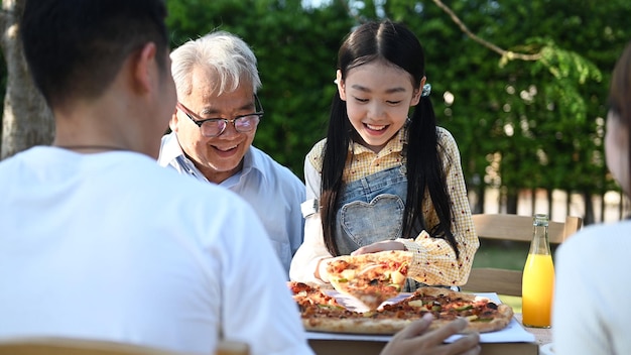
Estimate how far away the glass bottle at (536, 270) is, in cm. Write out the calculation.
Edge pixels: (543, 214), (534, 327)
True size ≈ 37.1 cm
Size in pixels = √((543 − 534)² + (327 − 214)²) = 113 px
Focal length ≈ 850 px
Distance = focal length × true size / size in pixels = 850 × 37.1 / 113 = 279.1 cm
